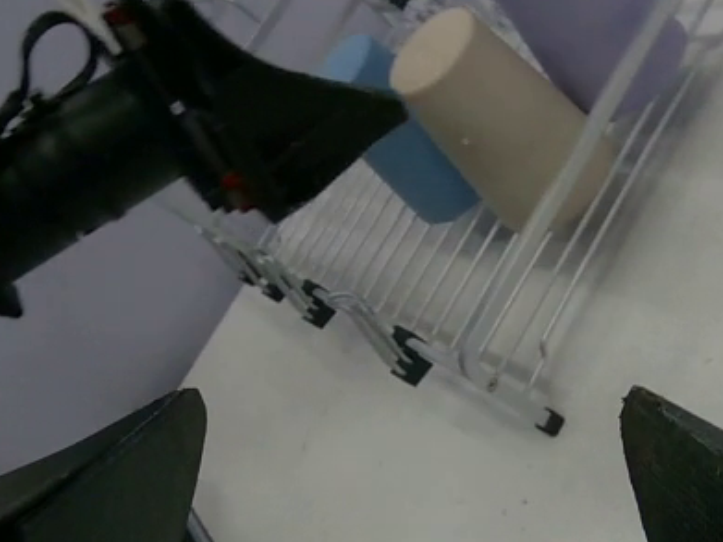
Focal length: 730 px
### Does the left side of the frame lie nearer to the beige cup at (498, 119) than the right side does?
no

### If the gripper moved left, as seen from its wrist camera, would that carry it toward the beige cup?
no

